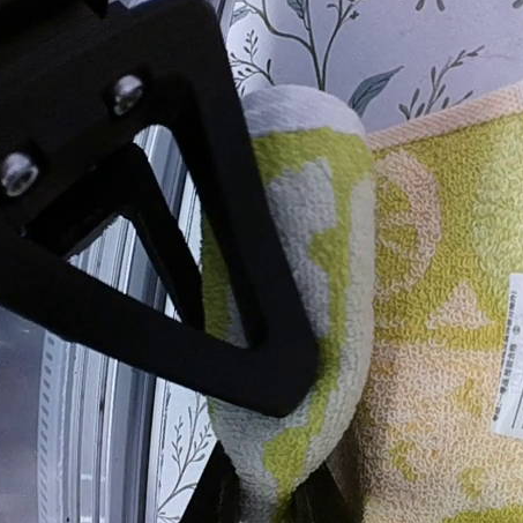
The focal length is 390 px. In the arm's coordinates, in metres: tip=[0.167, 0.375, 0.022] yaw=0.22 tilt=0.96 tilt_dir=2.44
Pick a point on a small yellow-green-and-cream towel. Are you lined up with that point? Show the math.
Small yellow-green-and-cream towel: at (456, 245)
Where the gripper would land if it went straight down: (266, 454)
Error right in the image ≈ 0.048 m
Error up in the image ≈ 0.050 m
Image right, in the arm's axes = (cos(yaw), sin(yaw)) = (cos(0.22), sin(0.22)) = (0.976, 0.218)
Image up, in the arm's axes = (-sin(yaw), cos(yaw)) = (-0.218, 0.976)
Move = error right * image right + error up * image up = 0.048 * (0.976, 0.218) + 0.050 * (-0.218, 0.976) = (0.036, 0.059) m
New position = tip + move = (0.167, 0.375) + (0.036, 0.059) = (0.203, 0.434) m
Distance to move = sqrt(0.036^2 + 0.059^2) = 0.069 m
Lined up (within 0.02 m)? 0.069 >= 0.02, so no
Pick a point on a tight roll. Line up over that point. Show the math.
Tight roll: at (323, 245)
Where the gripper would land if it went straight down: (266, 454)
Error right in the image ≈ 0.031 m
Error up in the image ≈ 0.046 m
Image right, in the arm's axes = (cos(yaw), sin(yaw)) = (cos(0.22), sin(0.22)) = (0.976, 0.218)
Image up, in the arm's axes = (-sin(yaw), cos(yaw)) = (-0.218, 0.976)
Move = error right * image right + error up * image up = 0.031 * (0.976, 0.218) + 0.046 * (-0.218, 0.976) = (0.020, 0.052) m
New position = tip + move = (0.167, 0.375) + (0.020, 0.052) = (0.187, 0.427) m
Distance to move = sqrt(0.020^2 + 0.052^2) = 0.056 m
Lined up before the move (within 0.02 m)? 0.056 >= 0.02, so no
